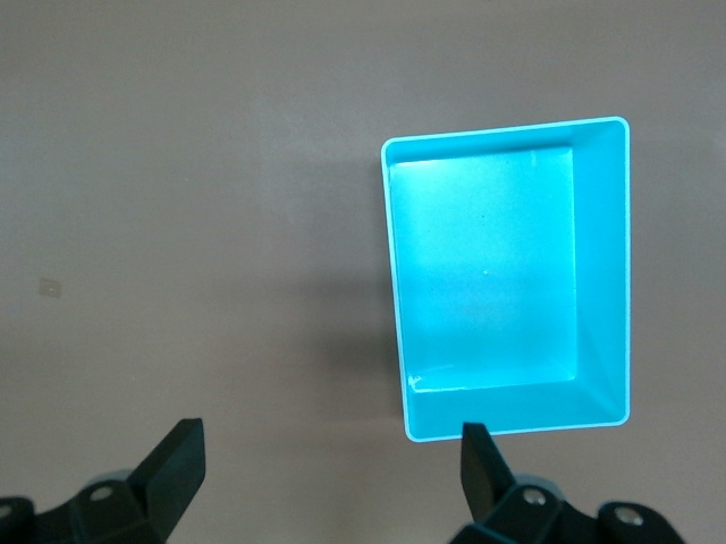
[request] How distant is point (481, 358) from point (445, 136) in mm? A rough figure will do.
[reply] 286 millimeters
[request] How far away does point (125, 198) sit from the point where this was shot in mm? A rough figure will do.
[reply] 535 millimeters
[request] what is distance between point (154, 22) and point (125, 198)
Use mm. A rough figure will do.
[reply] 209 millimeters
